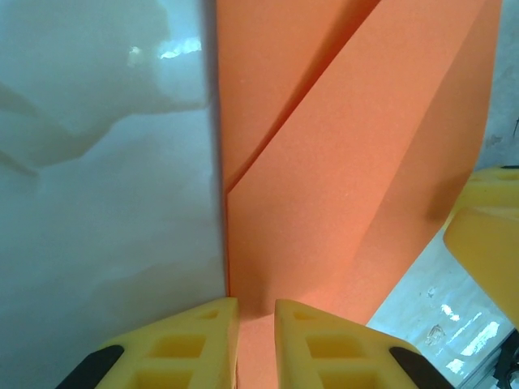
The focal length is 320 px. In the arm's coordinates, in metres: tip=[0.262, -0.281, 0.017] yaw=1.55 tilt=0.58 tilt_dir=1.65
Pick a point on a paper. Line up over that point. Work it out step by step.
Paper: at (340, 162)
Going straight down, the gripper lands at: (253, 309)
Gap right in the image: about 0.028 m
Gap up in the image: about 0.042 m
Image right, in the arm's axes = (cos(yaw), sin(yaw)) = (cos(1.55), sin(1.55)) = (0.021, 1.000)
Image up, in the arm's axes = (-sin(yaw), cos(yaw)) = (-1.000, 0.021)
Move = gap right * image right + gap up * image up = 0.028 * (0.021, 1.000) + 0.042 * (-1.000, 0.021) = (-0.041, 0.029) m
Goal = tip + move = (0.262, -0.281) + (-0.041, 0.029) = (0.221, -0.252) m
Length of the move = sqrt((-0.041)^2 + 0.029^2) = 0.050 m
Lined up to begin with (within 0.02 m)? 0.050 >= 0.02, so no
